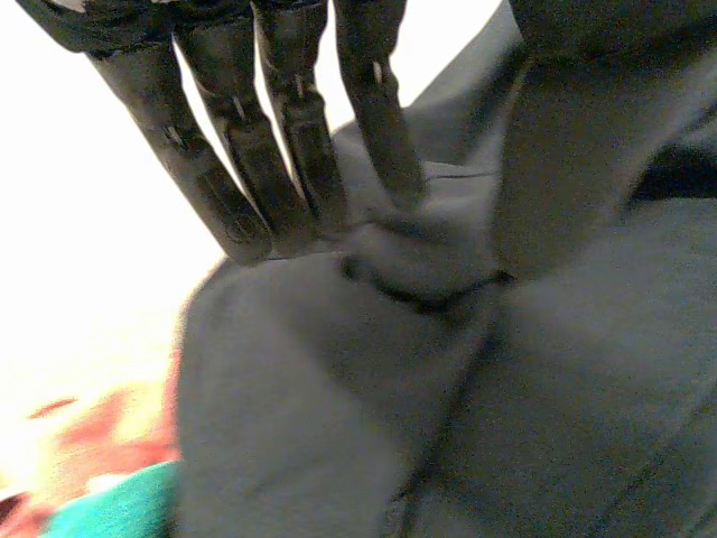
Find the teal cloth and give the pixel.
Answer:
[111,516]

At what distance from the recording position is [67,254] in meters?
0.49

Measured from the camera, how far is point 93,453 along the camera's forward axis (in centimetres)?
33.4

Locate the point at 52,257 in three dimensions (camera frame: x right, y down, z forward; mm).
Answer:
(-342, -17, 485)

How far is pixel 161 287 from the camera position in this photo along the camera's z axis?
1.779 ft

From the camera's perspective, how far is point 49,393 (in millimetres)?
498

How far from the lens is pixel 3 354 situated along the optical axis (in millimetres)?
473

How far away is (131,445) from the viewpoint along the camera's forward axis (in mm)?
342

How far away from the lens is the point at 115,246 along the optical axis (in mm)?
516

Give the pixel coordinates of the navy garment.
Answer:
(420, 252)

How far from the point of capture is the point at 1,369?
0.47 meters
